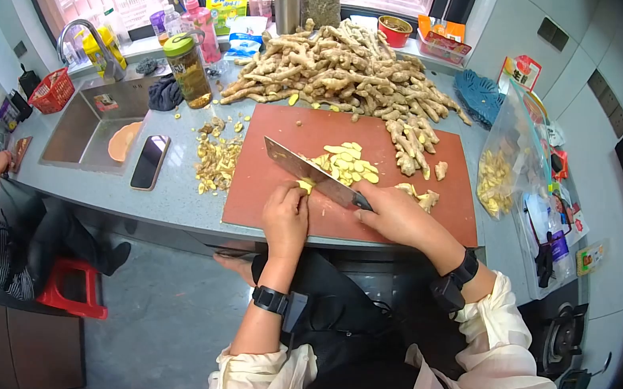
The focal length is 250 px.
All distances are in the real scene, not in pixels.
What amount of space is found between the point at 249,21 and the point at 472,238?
87.5 centimetres

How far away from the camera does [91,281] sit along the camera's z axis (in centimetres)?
92.3

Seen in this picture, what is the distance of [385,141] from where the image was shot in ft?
1.728

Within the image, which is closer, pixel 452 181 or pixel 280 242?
pixel 280 242

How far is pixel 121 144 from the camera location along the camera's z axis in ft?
2.358

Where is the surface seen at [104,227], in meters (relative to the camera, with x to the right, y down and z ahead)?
(-1.234, 0.221, 1.064)

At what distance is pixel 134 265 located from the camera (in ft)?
3.683

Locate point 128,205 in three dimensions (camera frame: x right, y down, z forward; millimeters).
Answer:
(-423, 31, 451)

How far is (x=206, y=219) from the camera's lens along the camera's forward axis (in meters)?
0.449

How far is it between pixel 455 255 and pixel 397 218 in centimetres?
10.4

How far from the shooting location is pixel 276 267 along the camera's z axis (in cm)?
38.8

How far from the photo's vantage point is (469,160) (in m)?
0.534

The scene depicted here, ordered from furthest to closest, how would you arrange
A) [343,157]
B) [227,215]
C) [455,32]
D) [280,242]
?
[455,32]
[343,157]
[227,215]
[280,242]

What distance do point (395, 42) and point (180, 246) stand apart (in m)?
1.380

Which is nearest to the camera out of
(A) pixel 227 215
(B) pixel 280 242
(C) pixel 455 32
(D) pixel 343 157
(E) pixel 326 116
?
(B) pixel 280 242

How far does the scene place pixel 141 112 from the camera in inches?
31.34

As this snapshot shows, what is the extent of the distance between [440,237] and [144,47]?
3.853ft

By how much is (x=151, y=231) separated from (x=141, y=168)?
0.883 meters

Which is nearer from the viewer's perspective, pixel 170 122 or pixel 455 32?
pixel 170 122

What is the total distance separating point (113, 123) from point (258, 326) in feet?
3.534

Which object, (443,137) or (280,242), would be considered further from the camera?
(443,137)

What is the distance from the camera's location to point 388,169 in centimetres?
49.3

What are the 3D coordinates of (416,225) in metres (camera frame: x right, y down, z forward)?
(0.140, 0.042, 0.303)
